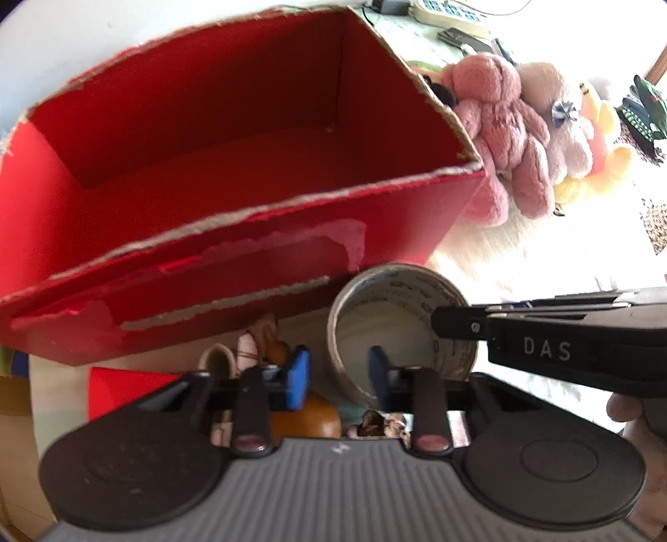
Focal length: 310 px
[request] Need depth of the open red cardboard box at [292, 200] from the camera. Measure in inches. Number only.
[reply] 3.9
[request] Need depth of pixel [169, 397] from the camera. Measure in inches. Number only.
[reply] 3.0
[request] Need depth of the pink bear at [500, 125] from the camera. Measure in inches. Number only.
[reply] 7.9
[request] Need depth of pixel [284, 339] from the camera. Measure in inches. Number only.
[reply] 8.1
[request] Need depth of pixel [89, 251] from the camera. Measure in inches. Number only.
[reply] 8.4
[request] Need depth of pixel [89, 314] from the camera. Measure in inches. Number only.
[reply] 4.2
